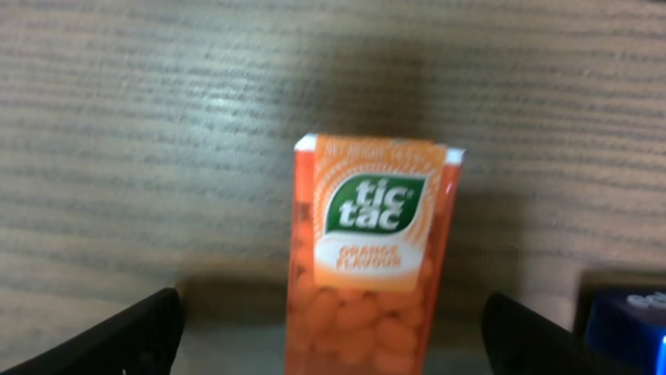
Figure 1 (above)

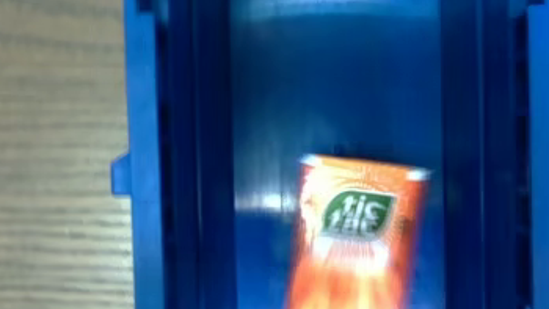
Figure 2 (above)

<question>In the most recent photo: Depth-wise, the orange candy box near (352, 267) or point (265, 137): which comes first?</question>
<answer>In the depth comparison of the orange candy box near (352, 267) and point (265, 137), the closer one is the orange candy box near (352, 267).</answer>
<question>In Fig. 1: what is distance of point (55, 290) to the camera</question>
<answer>The camera is separated from point (55, 290) by 99 mm.</answer>
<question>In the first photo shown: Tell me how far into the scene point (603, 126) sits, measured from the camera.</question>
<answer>By my estimate, point (603, 126) is 93 mm from the camera.</answer>
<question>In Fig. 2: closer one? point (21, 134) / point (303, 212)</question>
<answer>For point (21, 134) versus point (303, 212), closer to the camera is point (303, 212).</answer>
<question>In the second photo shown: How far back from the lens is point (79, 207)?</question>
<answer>The camera sees point (79, 207) at a depth of 207 mm.</answer>
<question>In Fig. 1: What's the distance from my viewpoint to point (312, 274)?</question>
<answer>From where the picture was taken, point (312, 274) is about 68 mm away.</answer>
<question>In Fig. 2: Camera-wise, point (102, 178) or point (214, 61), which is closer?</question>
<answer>The nearer to the camera, of point (102, 178) and point (214, 61), is point (214, 61).</answer>
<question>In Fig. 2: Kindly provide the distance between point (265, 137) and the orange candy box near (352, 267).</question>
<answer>The real-world distance between point (265, 137) and the orange candy box near (352, 267) is approximately 64 mm.</answer>
